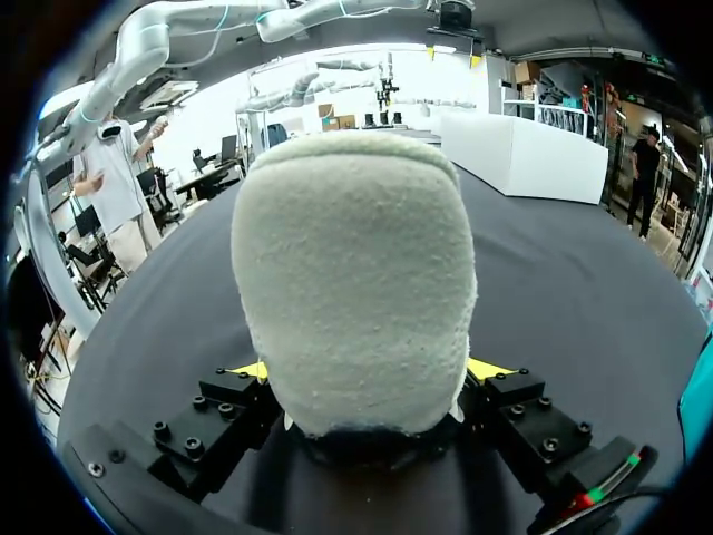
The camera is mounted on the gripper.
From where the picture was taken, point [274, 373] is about 0.062 m away.
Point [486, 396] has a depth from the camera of 0.071 m.
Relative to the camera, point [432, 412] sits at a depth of 0.067 m.
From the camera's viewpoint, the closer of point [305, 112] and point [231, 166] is point [231, 166].
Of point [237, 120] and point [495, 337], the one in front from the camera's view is point [495, 337].
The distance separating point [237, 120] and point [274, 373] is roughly 2.194 m.
